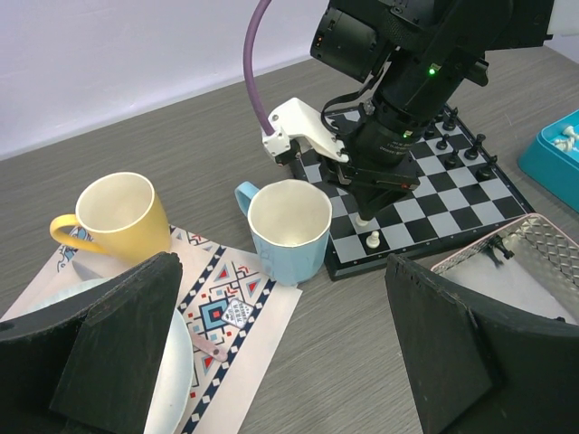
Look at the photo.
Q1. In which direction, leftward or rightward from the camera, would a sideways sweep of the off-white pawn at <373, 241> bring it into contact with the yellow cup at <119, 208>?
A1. leftward

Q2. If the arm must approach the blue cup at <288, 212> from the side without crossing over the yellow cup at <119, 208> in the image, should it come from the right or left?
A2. right

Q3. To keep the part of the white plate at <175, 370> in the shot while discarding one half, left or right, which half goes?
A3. right

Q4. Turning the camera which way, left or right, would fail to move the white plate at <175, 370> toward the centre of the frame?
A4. right

